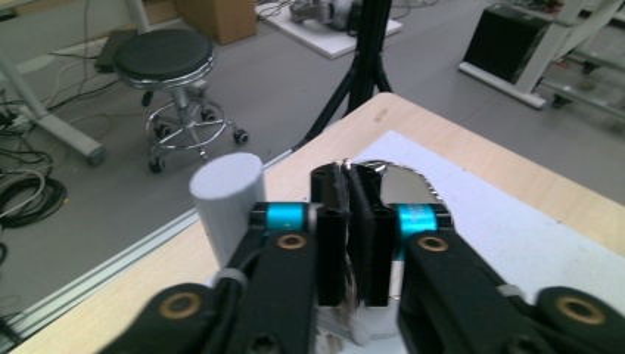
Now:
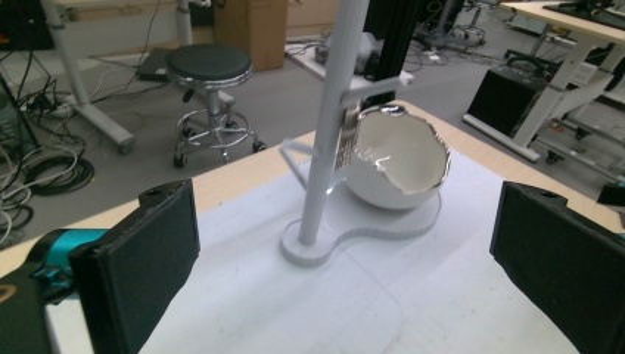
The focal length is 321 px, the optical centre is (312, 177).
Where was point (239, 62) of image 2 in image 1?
[199, 51]
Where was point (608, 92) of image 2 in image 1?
[619, 12]
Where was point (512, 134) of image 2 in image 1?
[514, 80]
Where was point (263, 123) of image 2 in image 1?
[241, 107]
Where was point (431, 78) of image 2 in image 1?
[421, 24]
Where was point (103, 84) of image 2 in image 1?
[61, 84]
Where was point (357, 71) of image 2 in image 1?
[338, 28]
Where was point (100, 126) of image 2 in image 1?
[63, 138]
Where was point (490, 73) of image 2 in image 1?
[486, 13]
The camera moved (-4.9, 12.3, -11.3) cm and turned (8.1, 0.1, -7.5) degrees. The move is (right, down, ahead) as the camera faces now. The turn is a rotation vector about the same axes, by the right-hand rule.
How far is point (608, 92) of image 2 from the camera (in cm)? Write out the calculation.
Match in image 1: (619, 12)
Lens distortion: small
Without the rotation = (619, 12) rotated by (-8.1, -0.1, 7.5) degrees = (617, 104)
Disparity in y = 104 − 92 = 12 px
Pixels from centre = 104 − 177 = -73 px
Depth = (focal length × move down − pixels from centre × move ahead) ÷ disparity = (321 × 12.3 − (-73) × (-11.3)) ÷ 12 = (3948.3 − 824.9) ÷ 12 = 3123.4 ÷ 12 = 260.3 cm
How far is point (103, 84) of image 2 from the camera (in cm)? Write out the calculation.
Match in image 1: (61, 84)
Lens distortion: small
Without the rotation = (61, 84) rotated by (-8.1, -0.1, 7.5) degrees = (80, 101)
Disparity in x = 80 − 103 = -23 px
Pixels from centre = 80 − 312 = -232 px
Depth = (focal length × move right − pixels from centre × move ahead) ÷ disparity = (321 × (-4.9) − (-232) × (-11.3)) ÷ (-23) = (-1572.9 − 2621.6) ÷ (-23) = -4194.5 ÷ (-23) = 182.4 cm
